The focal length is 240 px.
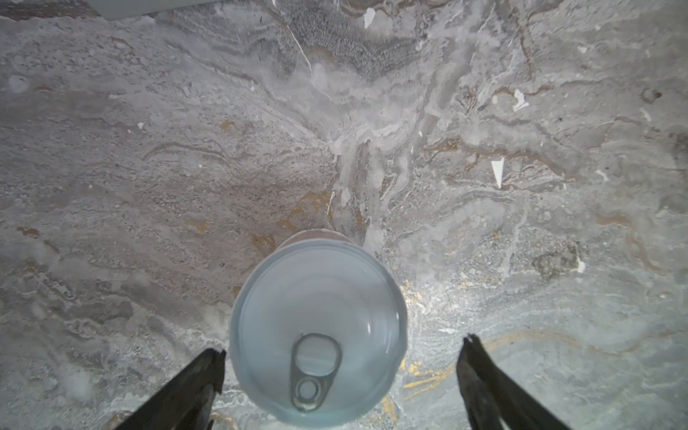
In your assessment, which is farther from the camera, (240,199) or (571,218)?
(571,218)

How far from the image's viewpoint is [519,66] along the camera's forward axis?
0.558 ft

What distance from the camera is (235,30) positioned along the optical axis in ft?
0.499

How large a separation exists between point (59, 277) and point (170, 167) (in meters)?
0.091

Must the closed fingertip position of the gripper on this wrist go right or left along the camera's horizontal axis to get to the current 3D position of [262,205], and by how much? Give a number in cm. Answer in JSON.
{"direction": "left", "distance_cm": 4.8}

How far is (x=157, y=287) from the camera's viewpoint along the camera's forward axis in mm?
153

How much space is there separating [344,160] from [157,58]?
0.129 metres

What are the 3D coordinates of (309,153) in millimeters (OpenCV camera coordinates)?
(-18, -42, 158)

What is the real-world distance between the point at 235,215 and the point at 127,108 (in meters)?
0.088

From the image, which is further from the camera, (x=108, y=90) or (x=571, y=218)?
(x=571, y=218)

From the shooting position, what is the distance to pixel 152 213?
5.95 inches

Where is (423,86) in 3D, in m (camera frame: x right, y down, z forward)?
(0.059, -0.086, 0.164)

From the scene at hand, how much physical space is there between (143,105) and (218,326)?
0.451 feet

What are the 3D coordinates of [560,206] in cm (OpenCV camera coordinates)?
(16.4, -1.1, 17.6)

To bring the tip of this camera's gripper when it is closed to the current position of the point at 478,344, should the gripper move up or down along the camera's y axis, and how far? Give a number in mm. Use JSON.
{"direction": "down", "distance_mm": 31}

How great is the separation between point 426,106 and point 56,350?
0.909ft

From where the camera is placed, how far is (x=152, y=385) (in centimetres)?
15.4

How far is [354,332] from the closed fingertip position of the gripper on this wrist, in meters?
0.014

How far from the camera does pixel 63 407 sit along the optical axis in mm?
149

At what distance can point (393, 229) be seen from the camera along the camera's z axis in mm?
165

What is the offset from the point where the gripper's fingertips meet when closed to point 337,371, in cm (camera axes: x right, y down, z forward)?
(0.1, 0.6, 0.4)

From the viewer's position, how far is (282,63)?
0.510 ft

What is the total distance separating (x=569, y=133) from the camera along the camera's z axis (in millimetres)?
175

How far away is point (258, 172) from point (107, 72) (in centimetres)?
10.4
